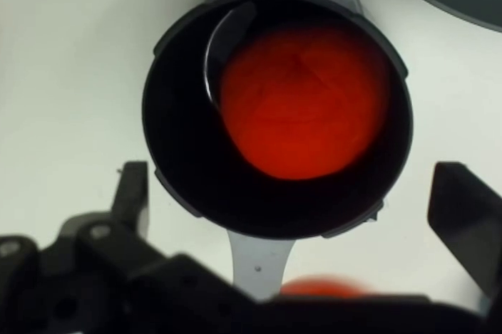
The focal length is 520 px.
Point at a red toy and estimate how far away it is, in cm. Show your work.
Position in the image: (306, 80)
Edges: (220, 111), (389, 92)
Apparent span = √((389 − 220)² + (111 − 92)²) = 170 px
True span ≈ 7.2 cm
Depth = focal length × true span ÷ apparent span = 520 × 7.2 ÷ 170 = 22.0 cm
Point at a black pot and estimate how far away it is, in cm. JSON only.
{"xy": [267, 208], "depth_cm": 24.9}
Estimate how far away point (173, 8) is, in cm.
29.3
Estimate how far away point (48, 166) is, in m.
0.363
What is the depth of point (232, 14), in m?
0.273
